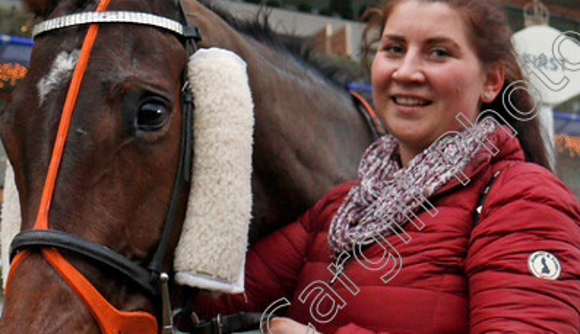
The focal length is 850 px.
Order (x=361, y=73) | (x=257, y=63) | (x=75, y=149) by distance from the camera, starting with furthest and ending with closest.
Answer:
(x=361, y=73)
(x=257, y=63)
(x=75, y=149)

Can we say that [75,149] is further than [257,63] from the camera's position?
No

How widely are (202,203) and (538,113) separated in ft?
2.53

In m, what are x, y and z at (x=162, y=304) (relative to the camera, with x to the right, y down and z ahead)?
(-0.22, 0.24, 1.45)

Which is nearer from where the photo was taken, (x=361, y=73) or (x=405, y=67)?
(x=405, y=67)

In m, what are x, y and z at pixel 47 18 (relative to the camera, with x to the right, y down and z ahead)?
(-0.47, -0.29, 1.65)

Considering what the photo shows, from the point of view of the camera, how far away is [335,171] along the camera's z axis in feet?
6.62

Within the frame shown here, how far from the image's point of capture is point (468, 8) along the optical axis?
5.28ft

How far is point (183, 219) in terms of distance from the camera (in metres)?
1.55

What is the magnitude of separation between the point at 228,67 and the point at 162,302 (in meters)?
0.49

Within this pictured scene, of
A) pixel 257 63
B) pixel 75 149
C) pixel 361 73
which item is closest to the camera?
pixel 75 149

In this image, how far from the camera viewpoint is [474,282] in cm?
136

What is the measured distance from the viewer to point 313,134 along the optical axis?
2.03 metres

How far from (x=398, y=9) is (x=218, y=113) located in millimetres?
409

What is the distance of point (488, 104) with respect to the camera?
1.75 meters

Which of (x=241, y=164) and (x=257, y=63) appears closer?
(x=241, y=164)

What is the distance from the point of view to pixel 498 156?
1.53 m

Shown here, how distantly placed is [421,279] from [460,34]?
19.2 inches

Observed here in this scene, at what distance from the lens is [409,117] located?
160 cm

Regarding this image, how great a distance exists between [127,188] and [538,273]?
0.69 m

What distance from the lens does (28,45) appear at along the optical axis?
54.3 ft

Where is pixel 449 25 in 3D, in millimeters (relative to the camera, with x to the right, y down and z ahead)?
(298, -265, 1596)

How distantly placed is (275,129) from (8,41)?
15733mm
